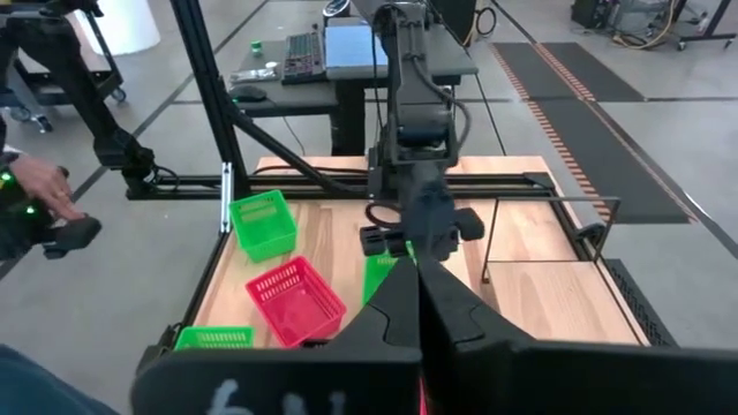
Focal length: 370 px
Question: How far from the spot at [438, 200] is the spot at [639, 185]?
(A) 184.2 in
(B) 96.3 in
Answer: B

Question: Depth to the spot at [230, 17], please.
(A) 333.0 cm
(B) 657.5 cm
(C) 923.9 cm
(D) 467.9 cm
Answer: D

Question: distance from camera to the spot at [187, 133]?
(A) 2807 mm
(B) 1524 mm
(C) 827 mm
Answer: A

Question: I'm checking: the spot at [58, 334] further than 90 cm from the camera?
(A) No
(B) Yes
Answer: B

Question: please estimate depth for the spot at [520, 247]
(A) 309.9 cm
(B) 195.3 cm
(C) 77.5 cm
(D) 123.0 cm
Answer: C

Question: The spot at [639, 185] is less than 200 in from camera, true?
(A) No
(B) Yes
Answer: B

